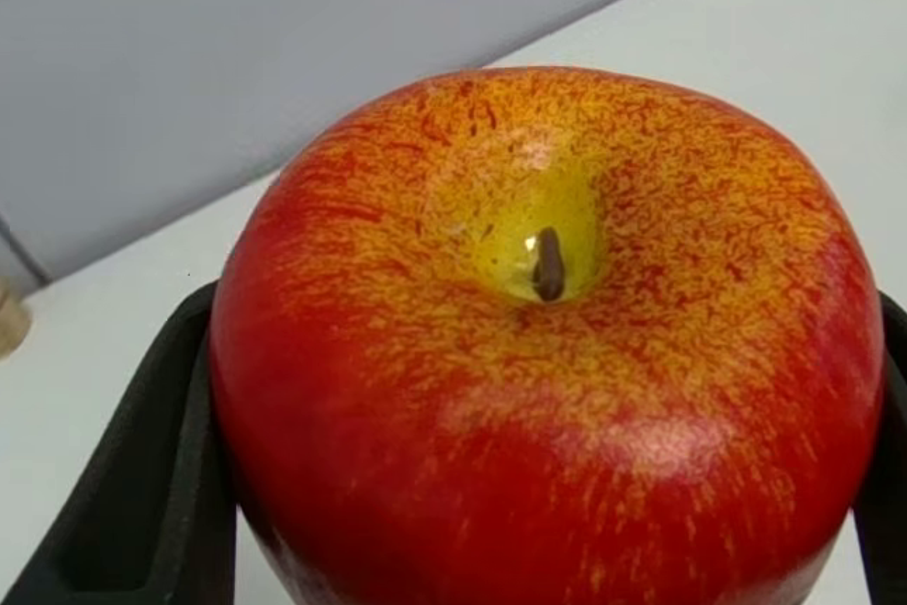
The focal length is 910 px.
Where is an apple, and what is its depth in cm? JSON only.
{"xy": [544, 389], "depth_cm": 7.7}
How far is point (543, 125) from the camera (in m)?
0.10
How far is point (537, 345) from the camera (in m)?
0.08
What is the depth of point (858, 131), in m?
0.42
